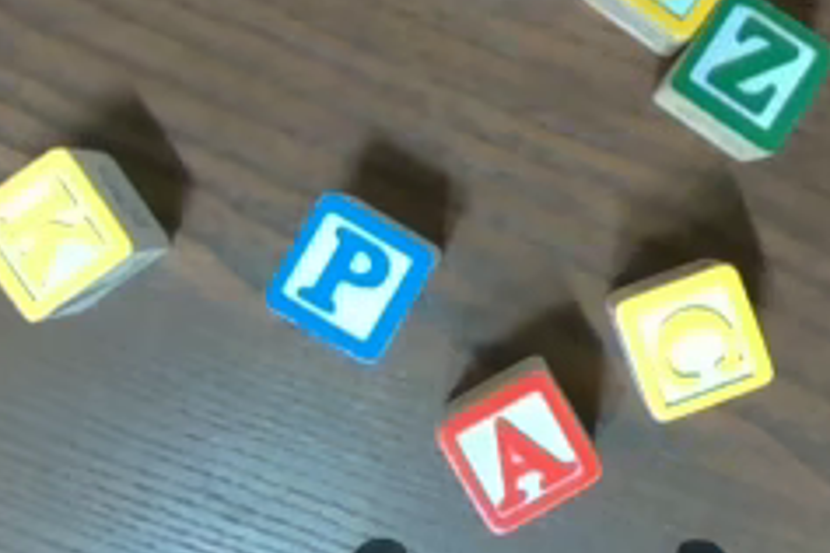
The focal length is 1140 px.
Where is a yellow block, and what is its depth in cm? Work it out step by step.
Position in the image: (684, 323)
Edge pixels: (667, 273), (715, 404)
Apparent size = sqrt((715 - 667)^2 + (404 - 273)^2) = 140 px
Actual size: about 3.2 cm
Depth = focal length * actual size / apparent size = 1140 * 3.2 / 140 = 26.1 cm
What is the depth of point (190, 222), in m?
0.293
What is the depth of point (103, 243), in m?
0.262
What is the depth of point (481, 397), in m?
0.267
